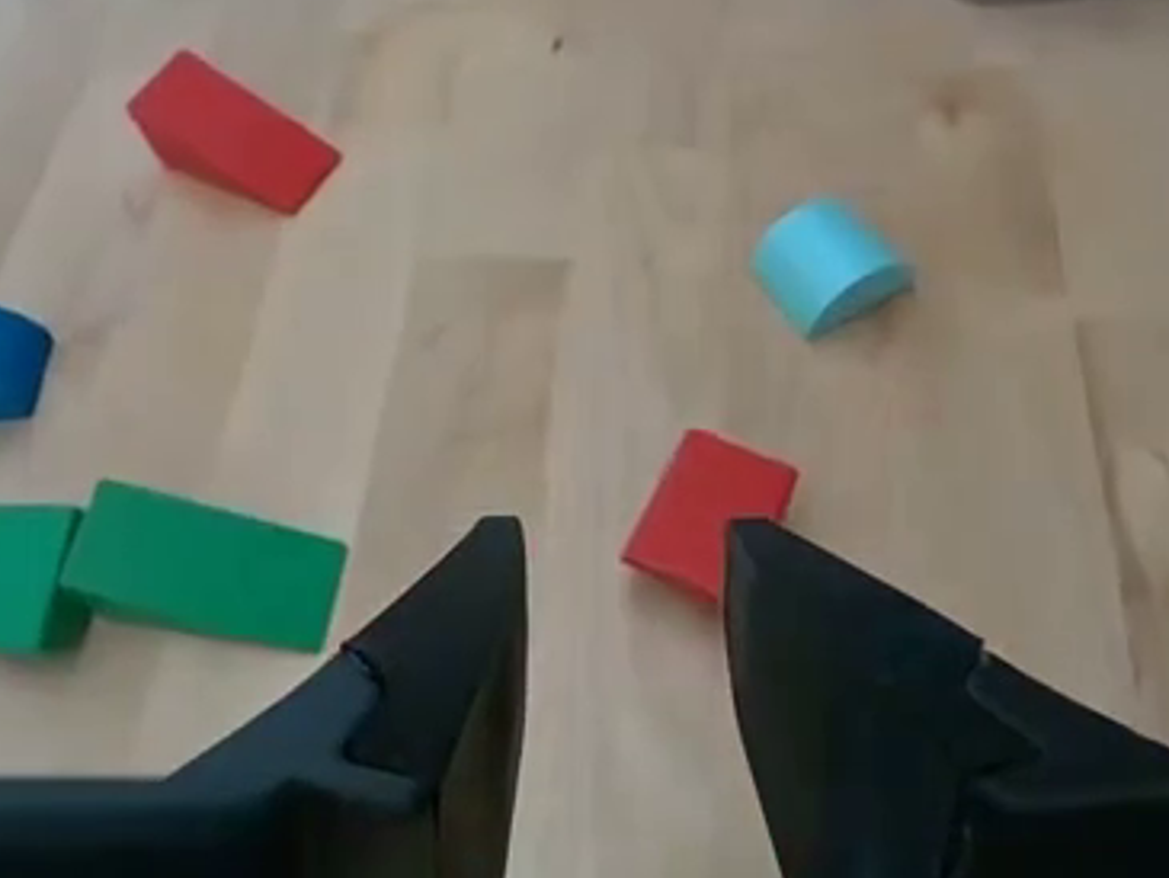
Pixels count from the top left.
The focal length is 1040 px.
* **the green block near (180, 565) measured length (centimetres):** 7
